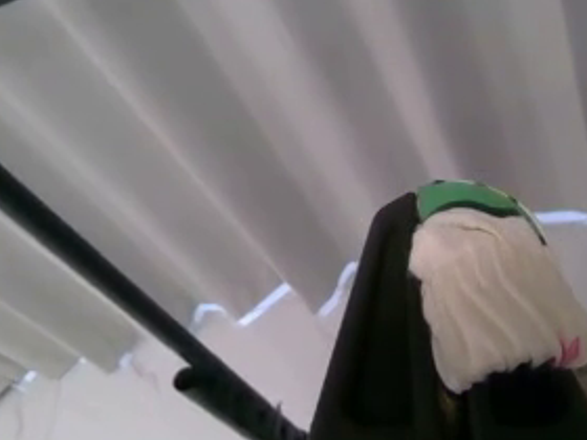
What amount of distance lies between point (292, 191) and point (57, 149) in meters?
0.422

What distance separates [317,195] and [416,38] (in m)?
0.403

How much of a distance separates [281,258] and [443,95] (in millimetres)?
506

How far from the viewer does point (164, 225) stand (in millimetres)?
1376

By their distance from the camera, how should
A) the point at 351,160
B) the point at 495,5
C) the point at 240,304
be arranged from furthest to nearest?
the point at 240,304 → the point at 351,160 → the point at 495,5

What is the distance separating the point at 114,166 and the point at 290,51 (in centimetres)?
39.5

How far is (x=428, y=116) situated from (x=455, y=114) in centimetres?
4.8

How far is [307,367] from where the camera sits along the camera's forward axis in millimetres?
1482

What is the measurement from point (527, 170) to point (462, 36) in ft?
1.203

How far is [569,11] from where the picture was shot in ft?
3.324

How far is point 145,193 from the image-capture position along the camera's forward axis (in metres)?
1.307

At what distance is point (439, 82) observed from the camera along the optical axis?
3.670 feet

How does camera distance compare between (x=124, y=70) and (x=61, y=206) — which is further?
(x=61, y=206)

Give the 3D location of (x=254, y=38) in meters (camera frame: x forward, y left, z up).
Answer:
(1.057, 0.055, 0.275)

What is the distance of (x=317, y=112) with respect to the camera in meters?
1.175

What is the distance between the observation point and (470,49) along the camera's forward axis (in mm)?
1072

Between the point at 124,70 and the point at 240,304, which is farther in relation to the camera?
the point at 240,304

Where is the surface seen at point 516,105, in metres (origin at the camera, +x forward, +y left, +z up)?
(1.166, -0.394, 0.199)

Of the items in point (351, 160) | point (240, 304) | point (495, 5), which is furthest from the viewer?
point (240, 304)

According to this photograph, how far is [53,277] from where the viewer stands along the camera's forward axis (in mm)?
1476

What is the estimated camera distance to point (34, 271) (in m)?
1.453

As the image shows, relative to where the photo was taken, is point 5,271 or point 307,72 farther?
point 5,271

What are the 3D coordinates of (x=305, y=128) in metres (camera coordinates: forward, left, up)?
(1.201, -0.025, 0.157)
